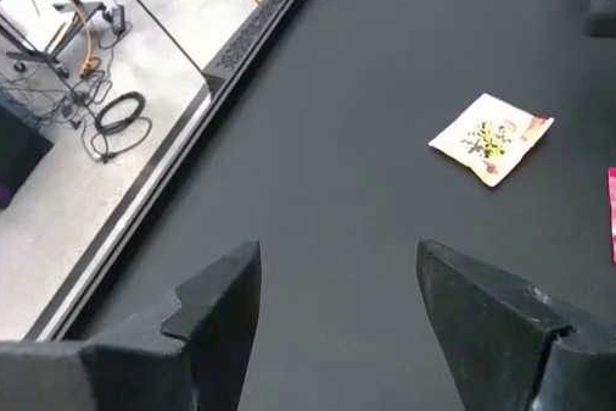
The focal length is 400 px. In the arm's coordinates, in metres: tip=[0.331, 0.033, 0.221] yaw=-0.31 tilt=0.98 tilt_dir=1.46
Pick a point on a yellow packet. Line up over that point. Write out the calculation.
Yellow packet: at (494, 132)
Going straight down, the gripper lands at: (405, 388)
Error right in the picture ≈ 0.114 m
Error up in the picture ≈ 0.208 m
Picture right, in the arm's axes = (cos(yaw), sin(yaw)) = (cos(-0.31), sin(-0.31)) = (0.952, -0.305)
Picture up, in the arm's axes = (-sin(yaw), cos(yaw)) = (0.305, 0.952)
Move = error right × picture right + error up × picture up = 0.114 × (0.952, -0.305) + 0.208 × (0.305, 0.952) = (0.172, 0.163) m
Goal = tip + move = (0.331, 0.033) + (0.172, 0.163) = (0.503, 0.196) m
Length of the move = √(0.172² + 0.163²) = 0.237 m
Lined up to begin with (within 0.02 m)? 0.237 ≥ 0.02, so no
